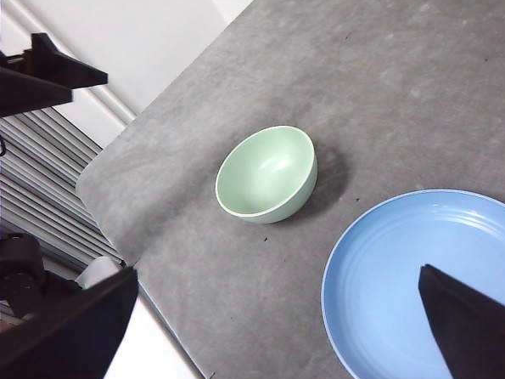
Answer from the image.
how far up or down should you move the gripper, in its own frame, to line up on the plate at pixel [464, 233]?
Move the gripper 10.3cm down.
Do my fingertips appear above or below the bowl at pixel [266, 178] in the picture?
In the picture, the fingertips are below the bowl at pixel [266, 178].
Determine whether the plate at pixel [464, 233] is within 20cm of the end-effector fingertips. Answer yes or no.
No.
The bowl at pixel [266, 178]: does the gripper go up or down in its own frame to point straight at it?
Move the gripper down.
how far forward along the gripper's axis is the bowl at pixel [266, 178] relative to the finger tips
The bowl at pixel [266, 178]: 39.8cm.
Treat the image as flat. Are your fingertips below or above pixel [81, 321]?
In the image, the fingertips are above pixel [81, 321].
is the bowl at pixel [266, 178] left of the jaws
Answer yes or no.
Yes.
